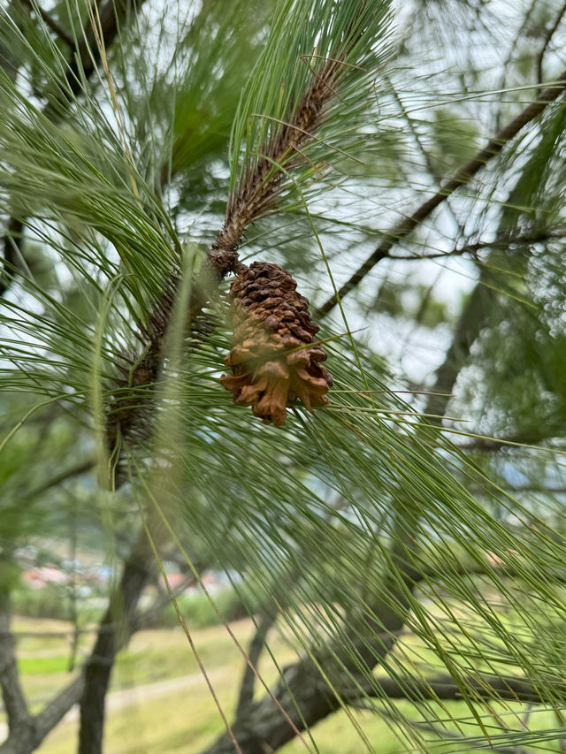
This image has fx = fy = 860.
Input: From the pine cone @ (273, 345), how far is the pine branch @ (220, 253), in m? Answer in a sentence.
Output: The Euclidean distance from the pine cone @ (273, 345) to the pine branch @ (220, 253) measures 0.067m.
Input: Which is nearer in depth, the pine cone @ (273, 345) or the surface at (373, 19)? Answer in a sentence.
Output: Checking the pine cone @ (273, 345) against the surface at (373, 19), the one with less depth is the pine cone @ (273, 345).
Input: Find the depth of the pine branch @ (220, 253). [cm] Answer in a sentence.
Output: From the lens, the pine branch @ (220, 253) is about 38.9cm away.
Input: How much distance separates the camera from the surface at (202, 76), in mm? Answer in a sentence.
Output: In this image, the depth of the surface at (202, 76) is roughly 540mm.
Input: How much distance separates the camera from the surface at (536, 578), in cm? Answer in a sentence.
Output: In camera coordinates, the surface at (536, 578) has a depth of 35.8cm.
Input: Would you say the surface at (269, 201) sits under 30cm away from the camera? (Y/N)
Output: N
